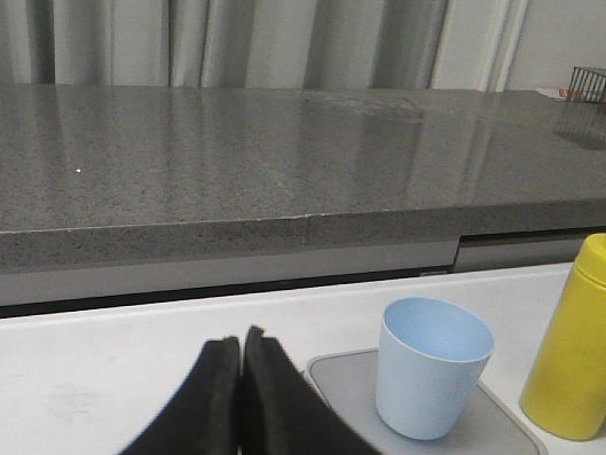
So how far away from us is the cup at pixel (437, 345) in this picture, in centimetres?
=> About 41.2cm from the camera.
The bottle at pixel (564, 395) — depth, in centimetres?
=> Estimated at 44.7cm.
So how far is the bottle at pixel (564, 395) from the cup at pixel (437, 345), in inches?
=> My estimate is 5.0in.
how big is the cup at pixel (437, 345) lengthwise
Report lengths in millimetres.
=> Roughly 100mm at its longest.
